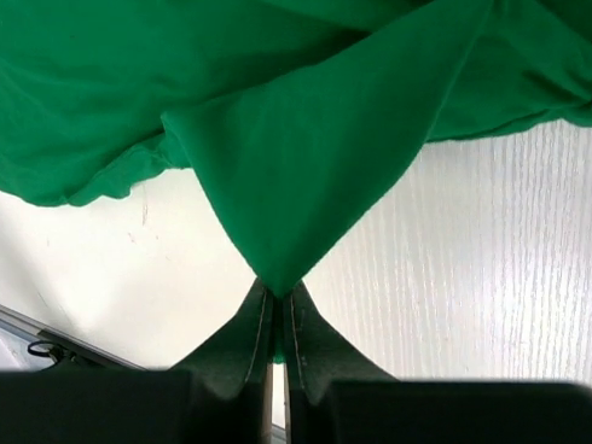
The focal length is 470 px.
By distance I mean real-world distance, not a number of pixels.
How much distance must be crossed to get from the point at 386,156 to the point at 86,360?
1.889 ft

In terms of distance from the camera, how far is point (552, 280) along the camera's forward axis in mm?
221

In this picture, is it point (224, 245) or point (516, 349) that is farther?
point (224, 245)

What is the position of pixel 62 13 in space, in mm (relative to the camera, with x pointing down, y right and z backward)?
(-125, -140, -279)

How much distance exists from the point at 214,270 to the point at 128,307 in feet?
0.54

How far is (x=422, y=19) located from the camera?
0.15m

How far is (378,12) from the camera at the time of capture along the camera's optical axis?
0.611 feet

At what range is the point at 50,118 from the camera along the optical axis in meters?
0.34

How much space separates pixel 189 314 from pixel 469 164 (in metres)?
0.29

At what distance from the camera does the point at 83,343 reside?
0.60 m

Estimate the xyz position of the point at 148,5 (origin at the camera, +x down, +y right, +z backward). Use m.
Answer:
(-0.113, -0.077, -0.244)

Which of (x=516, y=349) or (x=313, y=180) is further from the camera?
(x=516, y=349)

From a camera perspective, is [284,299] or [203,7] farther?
[203,7]

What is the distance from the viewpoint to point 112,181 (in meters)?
0.34

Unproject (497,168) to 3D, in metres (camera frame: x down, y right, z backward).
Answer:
(-0.024, 0.088, -0.209)

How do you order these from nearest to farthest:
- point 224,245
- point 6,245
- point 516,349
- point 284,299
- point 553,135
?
1. point 284,299
2. point 553,135
3. point 516,349
4. point 224,245
5. point 6,245

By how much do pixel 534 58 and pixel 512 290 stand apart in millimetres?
117

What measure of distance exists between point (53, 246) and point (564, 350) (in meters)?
0.47

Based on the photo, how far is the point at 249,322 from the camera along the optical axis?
4.01 inches

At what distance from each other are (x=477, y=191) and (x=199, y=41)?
0.15 metres

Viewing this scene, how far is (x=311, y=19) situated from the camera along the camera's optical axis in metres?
0.20

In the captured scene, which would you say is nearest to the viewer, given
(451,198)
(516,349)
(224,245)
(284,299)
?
(284,299)

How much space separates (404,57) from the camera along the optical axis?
0.15 metres
